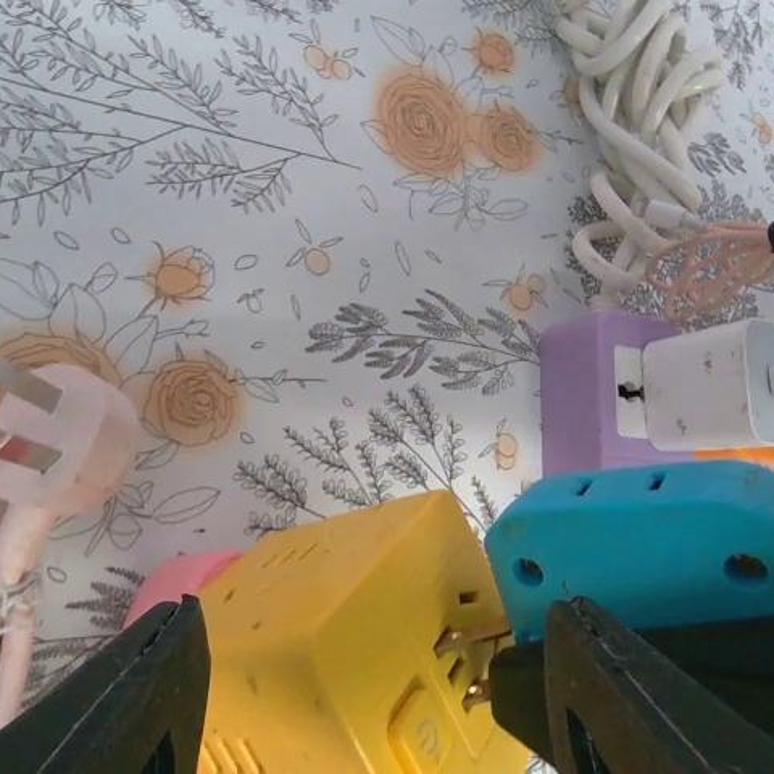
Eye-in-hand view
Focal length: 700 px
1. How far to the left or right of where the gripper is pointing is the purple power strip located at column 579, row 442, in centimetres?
Looks like 7.6 centimetres right.
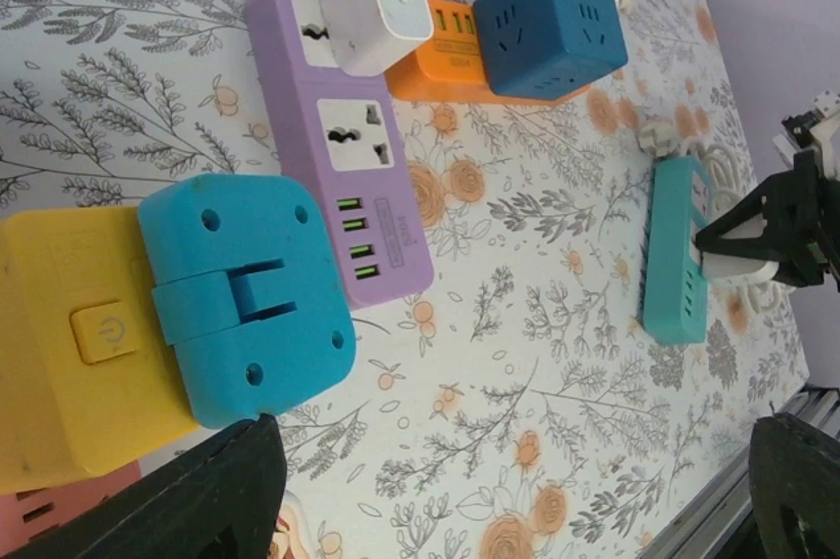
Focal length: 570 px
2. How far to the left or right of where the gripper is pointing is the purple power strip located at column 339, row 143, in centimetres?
Looks like 7.8 centimetres left.
